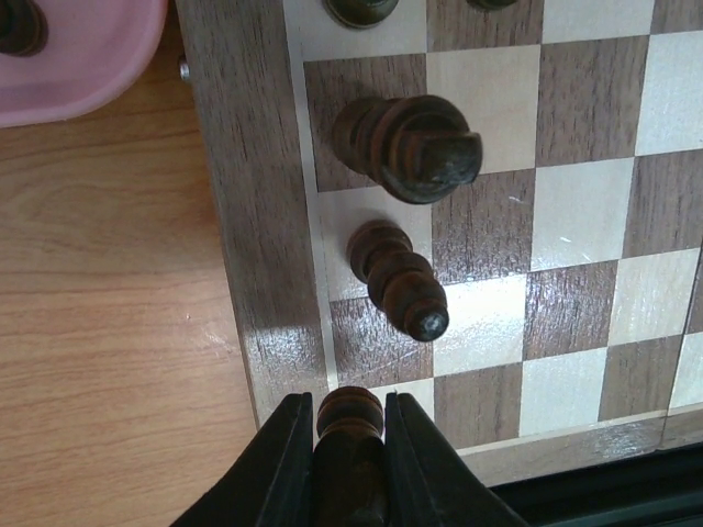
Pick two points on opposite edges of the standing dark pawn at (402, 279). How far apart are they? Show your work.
Actual size ≈ 1.5 cm
Opposite edges: (372, 300), (428, 262)
Size in the image = √((428 - 372)² + (300 - 262)²) = 68 px
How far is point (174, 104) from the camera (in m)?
0.12
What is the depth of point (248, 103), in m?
0.10
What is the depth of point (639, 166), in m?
0.12
